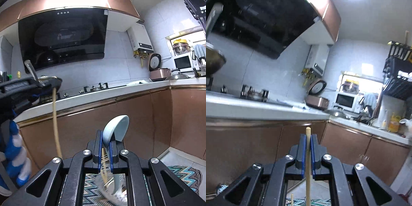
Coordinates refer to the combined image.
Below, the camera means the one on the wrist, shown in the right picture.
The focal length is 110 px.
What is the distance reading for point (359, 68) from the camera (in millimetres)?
1447

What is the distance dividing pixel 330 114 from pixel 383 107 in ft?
2.716

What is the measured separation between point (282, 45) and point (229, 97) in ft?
2.377

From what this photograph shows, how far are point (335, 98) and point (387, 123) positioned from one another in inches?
34.00

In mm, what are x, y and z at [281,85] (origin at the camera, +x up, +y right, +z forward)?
(198, -309, 1144)

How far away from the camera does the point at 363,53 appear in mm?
1430

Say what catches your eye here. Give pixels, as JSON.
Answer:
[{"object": "thin wooden chopstick", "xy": [307, 166]}]

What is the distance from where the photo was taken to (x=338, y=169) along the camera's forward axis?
0.214ft

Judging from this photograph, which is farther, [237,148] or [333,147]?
[333,147]

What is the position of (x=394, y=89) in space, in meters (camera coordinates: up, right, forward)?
(0.172, 0.976, 0.897)

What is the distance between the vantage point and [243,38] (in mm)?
573

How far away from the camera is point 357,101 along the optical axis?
52.50 inches

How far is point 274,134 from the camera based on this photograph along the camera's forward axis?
435 mm

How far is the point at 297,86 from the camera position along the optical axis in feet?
4.515

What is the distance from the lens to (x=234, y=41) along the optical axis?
0.570 meters

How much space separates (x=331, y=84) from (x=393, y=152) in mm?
1295

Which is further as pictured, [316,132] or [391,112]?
[391,112]

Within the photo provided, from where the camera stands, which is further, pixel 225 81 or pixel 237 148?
pixel 225 81
